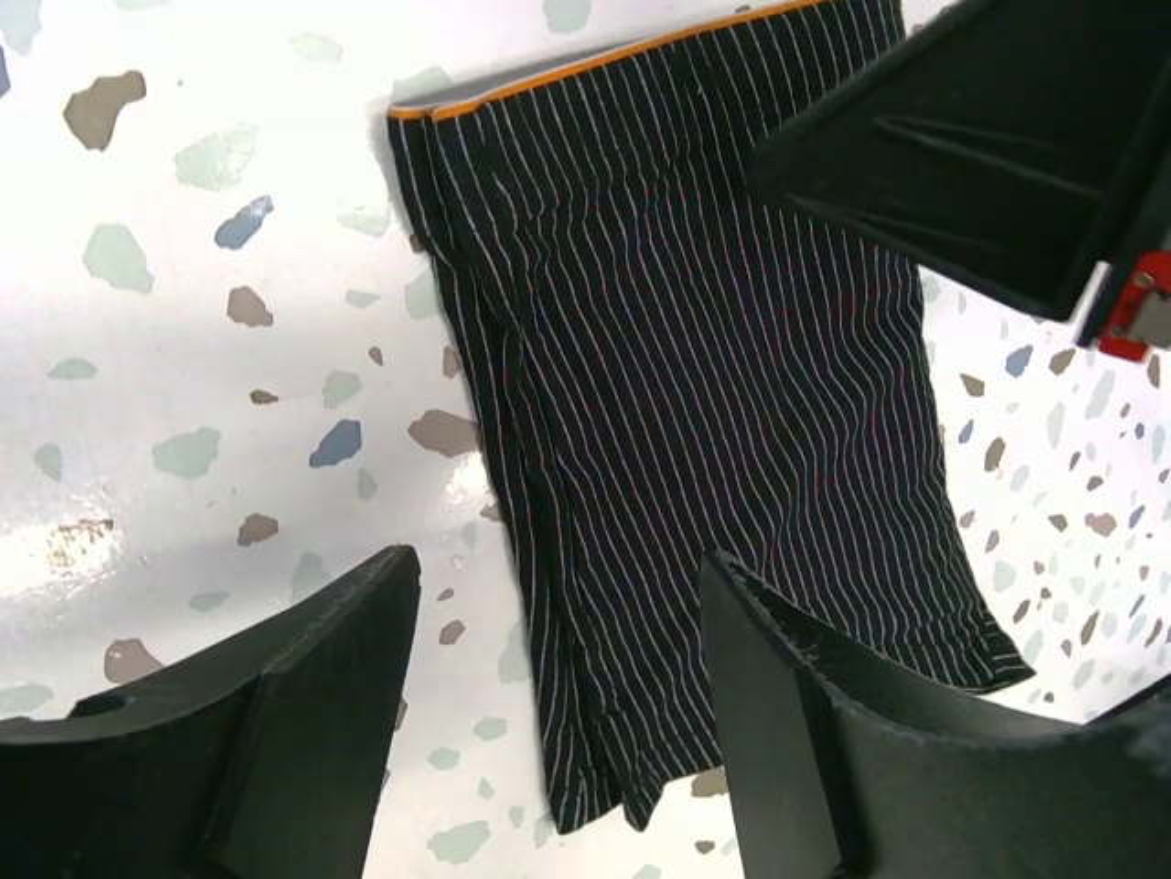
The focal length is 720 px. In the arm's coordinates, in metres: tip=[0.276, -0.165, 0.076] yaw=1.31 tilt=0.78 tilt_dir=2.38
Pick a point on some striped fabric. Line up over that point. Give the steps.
Striped fabric: pixel (698, 365)
Spot straight below the gripper: (468, 493)
Offset right in the picture ≈ 0.072 m
Offset up in the picture ≈ 0.036 m
Picture right, in the arm's axes = (cos(yaw), sin(yaw)) = (cos(1.31), sin(1.31)) = (0.258, 0.966)
Picture up, in the arm's axes = (-sin(yaw), cos(yaw)) = (-0.966, 0.258)
Move = offset right × picture right + offset up × picture up = 0.072 × (0.258, 0.966) + 0.036 × (-0.966, 0.258) = (-0.016, 0.079) m
Target = tip + move = (0.276, -0.165) + (-0.016, 0.079) = (0.260, -0.086) m
Distance to move = √((-0.016)² + 0.079²) = 0.081 m
Lined up already (within 0.02 m)? 0.081 ≥ 0.02, so no
